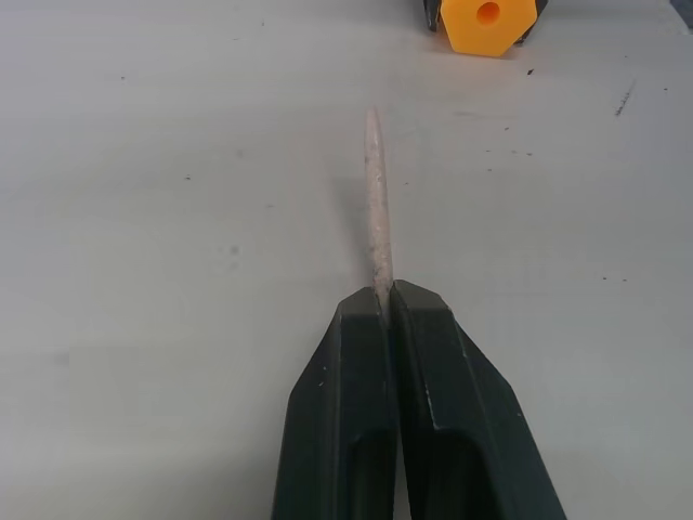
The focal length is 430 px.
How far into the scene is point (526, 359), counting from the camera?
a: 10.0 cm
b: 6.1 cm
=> a: 10.0 cm
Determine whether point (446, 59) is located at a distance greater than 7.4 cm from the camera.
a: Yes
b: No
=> a: Yes
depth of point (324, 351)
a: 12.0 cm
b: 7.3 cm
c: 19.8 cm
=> b: 7.3 cm
